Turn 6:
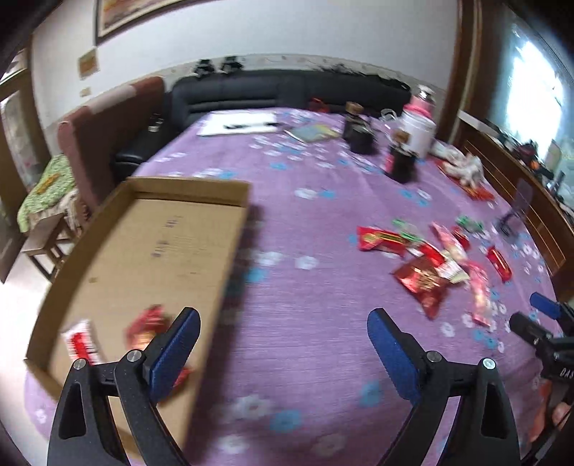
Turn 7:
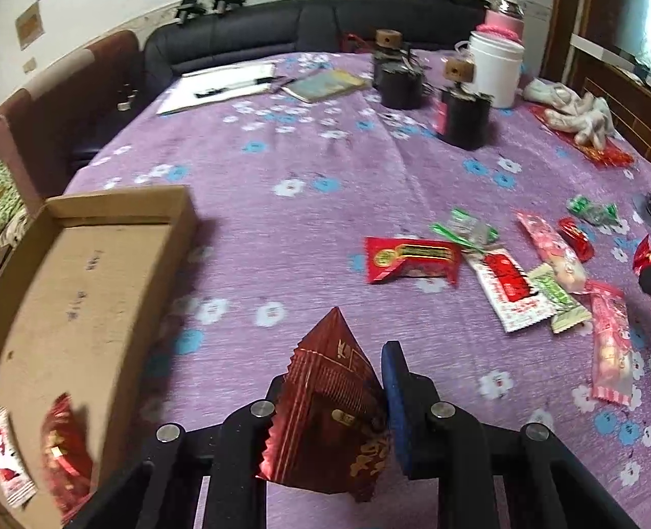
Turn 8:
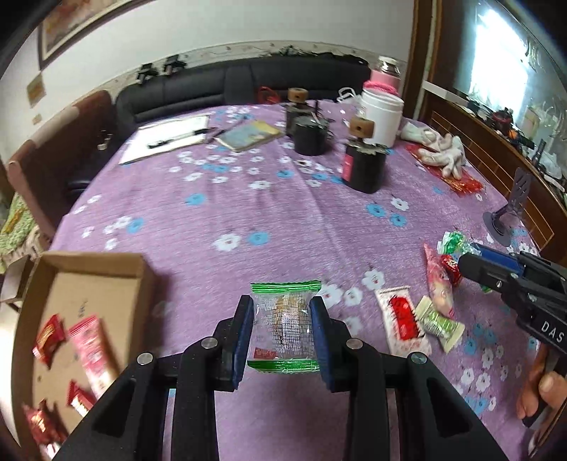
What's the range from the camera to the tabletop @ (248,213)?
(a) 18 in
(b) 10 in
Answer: b
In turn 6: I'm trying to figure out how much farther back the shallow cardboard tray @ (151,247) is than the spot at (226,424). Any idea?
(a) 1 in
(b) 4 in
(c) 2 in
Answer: b
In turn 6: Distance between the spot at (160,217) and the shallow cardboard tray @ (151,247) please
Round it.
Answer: 2 in
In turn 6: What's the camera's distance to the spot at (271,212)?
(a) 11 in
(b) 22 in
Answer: a
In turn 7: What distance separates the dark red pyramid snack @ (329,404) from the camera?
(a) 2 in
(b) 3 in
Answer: b
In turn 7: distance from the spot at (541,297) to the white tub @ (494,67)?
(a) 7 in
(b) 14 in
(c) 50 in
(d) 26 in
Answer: b
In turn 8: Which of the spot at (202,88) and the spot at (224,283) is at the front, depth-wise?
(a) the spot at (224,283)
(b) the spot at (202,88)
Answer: a
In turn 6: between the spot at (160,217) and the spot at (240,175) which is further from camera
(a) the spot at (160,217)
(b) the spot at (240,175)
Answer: b
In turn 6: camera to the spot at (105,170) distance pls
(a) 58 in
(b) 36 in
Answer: b
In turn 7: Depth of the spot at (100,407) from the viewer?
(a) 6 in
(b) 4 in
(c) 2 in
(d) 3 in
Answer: a
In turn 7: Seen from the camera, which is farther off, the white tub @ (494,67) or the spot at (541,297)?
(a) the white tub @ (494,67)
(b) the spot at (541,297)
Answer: a
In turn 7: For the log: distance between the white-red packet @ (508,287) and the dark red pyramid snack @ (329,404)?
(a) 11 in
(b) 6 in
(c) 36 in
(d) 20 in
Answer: b
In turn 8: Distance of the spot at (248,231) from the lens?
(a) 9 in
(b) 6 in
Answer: a
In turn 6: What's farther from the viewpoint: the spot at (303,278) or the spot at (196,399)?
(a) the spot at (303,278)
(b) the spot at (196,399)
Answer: a
